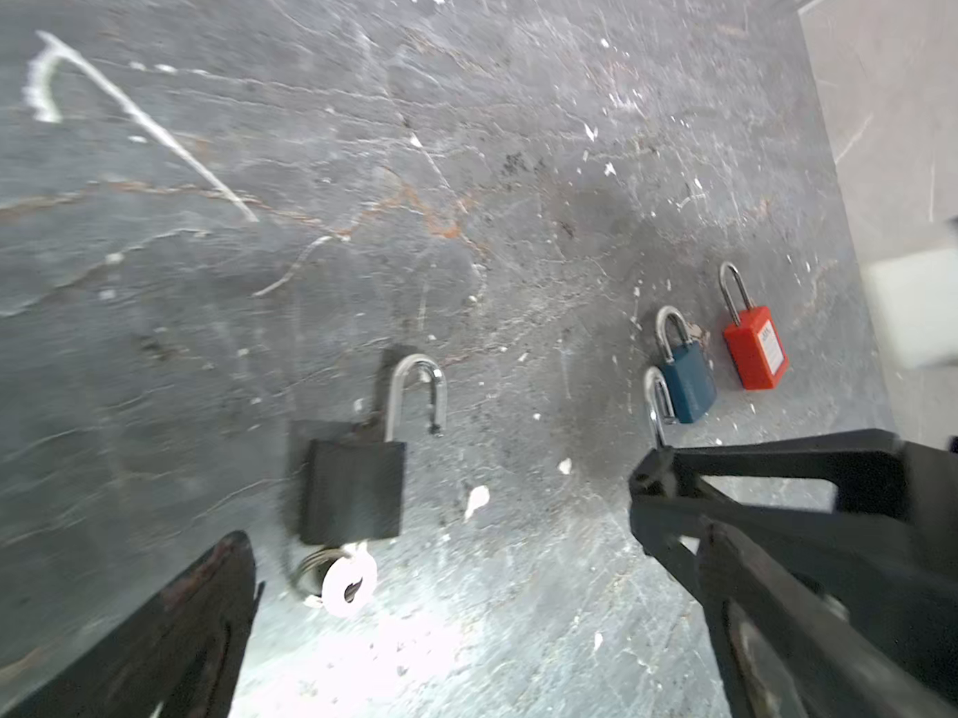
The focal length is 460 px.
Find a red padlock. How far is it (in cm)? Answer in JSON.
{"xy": [750, 360], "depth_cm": 32.8}
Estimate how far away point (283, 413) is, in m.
0.15
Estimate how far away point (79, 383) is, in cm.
12.0
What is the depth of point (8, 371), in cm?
11.3
